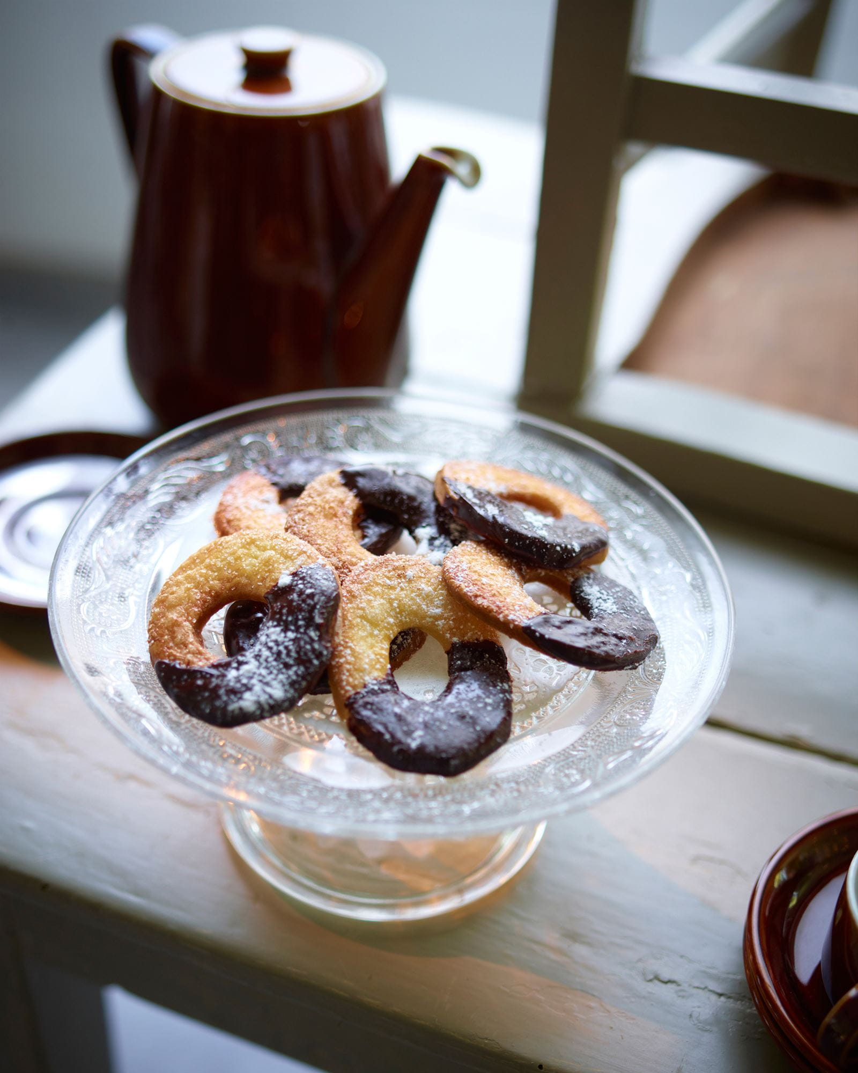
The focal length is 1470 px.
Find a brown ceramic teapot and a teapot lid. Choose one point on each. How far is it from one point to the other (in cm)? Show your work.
Brown ceramic teapot: pixel (265, 217), depth ≈ 59.7 cm
Teapot lid: pixel (267, 73), depth ≈ 59.9 cm
Gap in the image plane ≈ 5.9 cm
Depth gap = 59.9 - 59.7 = 0.2 cm
Total distance = √(gap in the image plane² + depth gap²) = √(5.9² + 0.2²) = 5.9 cm
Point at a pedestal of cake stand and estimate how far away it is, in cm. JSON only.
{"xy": [378, 868], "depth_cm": 52.6}
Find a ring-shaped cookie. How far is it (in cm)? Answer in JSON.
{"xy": [378, 691], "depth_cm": 45.9}
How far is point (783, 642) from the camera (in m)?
0.624
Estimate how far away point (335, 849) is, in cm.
53.2
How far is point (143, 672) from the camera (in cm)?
48.3
